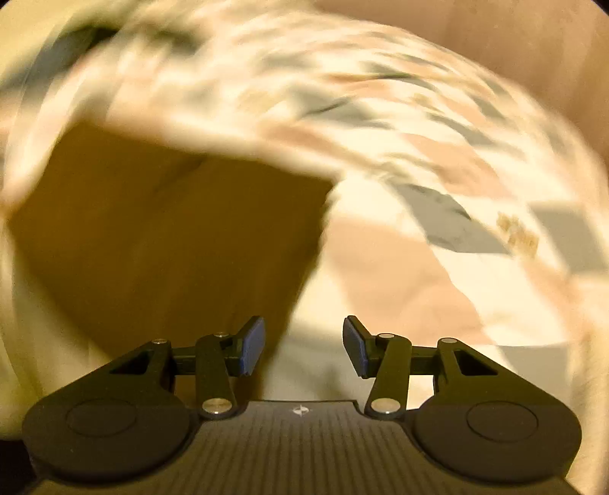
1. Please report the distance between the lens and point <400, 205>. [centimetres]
32.8 centimetres
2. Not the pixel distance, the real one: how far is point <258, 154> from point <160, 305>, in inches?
9.0 inches
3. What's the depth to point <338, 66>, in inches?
21.0 inches
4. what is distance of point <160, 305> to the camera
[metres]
0.210 metres
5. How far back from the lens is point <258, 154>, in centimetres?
34.5 centimetres
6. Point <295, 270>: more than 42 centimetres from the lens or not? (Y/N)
N
